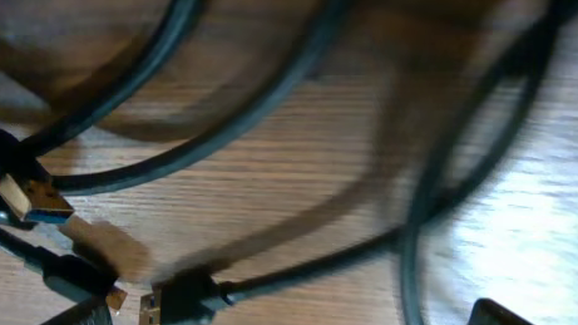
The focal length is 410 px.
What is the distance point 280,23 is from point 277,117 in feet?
0.071

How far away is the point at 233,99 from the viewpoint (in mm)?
98

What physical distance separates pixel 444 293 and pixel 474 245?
20 millimetres

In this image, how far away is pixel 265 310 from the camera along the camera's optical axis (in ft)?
0.446

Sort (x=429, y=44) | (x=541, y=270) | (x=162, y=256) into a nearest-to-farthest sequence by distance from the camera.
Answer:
1. (x=429, y=44)
2. (x=541, y=270)
3. (x=162, y=256)

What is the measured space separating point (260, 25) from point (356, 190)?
4.6 cm

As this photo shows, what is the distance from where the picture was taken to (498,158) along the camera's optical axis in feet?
0.307

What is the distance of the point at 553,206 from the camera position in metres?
0.097

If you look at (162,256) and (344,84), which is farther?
(162,256)

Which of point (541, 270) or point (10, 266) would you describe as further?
point (10, 266)

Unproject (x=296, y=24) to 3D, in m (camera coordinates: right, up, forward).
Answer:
(0.002, 0.029, 0.087)

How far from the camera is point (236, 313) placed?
140 millimetres

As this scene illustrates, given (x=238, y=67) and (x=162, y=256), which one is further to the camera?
(x=162, y=256)

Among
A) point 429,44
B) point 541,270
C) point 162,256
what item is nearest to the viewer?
point 429,44

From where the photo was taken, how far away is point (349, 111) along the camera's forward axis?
3.72 inches

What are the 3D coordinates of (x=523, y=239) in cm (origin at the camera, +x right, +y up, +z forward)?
(6.0, -2.0, 10.3)

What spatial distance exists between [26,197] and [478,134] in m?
0.104

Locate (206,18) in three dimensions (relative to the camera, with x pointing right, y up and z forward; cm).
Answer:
(-1.8, 3.1, 9.0)

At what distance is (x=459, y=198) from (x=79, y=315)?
0.090 metres

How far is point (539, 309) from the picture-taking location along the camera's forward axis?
0.372ft

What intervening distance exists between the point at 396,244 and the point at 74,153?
0.095 m

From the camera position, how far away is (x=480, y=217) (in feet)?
0.335

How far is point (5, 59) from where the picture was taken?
0.344 ft
